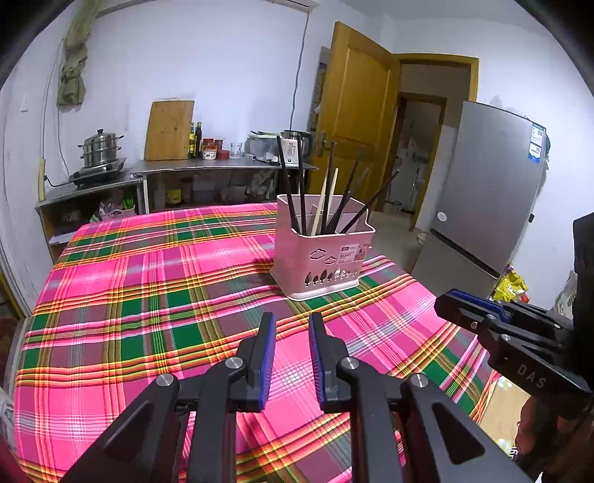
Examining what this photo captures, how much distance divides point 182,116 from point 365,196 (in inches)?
67.37

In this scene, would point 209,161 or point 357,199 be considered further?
point 357,199

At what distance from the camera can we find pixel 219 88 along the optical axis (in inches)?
49.01

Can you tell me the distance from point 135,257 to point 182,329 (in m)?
0.222

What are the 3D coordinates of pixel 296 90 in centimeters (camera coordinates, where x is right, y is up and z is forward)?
(1.3, 140.1, 150.3)

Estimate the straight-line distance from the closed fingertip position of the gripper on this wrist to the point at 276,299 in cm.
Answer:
22.0

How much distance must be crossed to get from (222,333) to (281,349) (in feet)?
0.262

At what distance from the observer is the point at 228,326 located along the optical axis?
28.8 centimetres

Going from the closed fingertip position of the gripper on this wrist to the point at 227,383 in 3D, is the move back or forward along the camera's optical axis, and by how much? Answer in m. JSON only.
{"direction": "back", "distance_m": 0.065}

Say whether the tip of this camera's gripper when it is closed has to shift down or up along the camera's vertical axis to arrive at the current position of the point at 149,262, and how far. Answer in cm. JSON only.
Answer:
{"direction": "up", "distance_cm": 3.1}

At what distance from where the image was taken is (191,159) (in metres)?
1.335

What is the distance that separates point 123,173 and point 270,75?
1.289 metres

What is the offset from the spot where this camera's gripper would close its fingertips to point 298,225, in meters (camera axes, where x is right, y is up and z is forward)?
(0.006, 0.082, 0.184)

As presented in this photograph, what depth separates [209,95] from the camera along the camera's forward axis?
124.3cm

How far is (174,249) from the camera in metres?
0.418

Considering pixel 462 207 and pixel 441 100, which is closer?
pixel 462 207

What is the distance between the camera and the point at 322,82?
1519 mm

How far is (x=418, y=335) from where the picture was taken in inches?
12.48

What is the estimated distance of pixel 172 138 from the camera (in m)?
1.232

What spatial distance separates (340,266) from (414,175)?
13.426ft

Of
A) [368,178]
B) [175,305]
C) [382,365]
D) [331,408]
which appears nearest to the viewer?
[331,408]

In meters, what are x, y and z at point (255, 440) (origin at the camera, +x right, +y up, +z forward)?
(-0.038, -0.174, 0.168)

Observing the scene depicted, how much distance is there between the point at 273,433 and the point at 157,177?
1.553 meters

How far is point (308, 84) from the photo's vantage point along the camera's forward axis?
1.514 meters

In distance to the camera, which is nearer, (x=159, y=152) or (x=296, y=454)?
(x=296, y=454)

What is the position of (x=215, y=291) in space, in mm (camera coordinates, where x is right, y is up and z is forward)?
(-125, -49, 342)

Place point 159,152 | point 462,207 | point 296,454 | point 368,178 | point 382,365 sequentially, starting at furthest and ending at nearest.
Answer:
point 368,178 > point 159,152 > point 462,207 > point 382,365 > point 296,454
